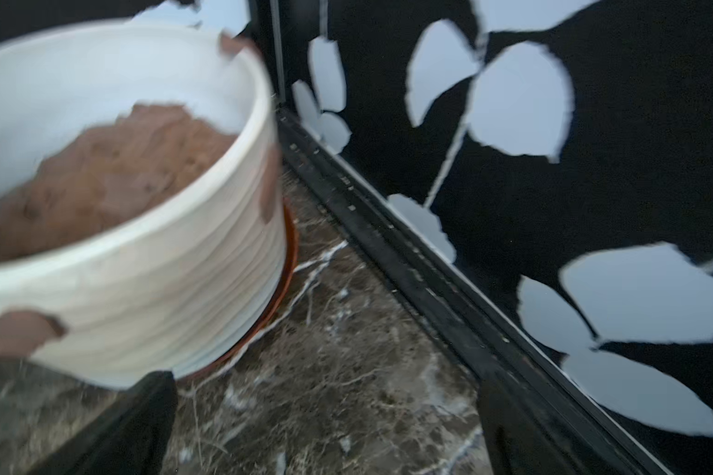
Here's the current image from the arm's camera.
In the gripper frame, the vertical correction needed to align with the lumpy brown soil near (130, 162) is 17mm up.
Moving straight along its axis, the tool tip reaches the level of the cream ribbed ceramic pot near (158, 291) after 44mm.
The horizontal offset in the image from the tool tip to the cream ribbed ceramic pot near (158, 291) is 74mm to the left.
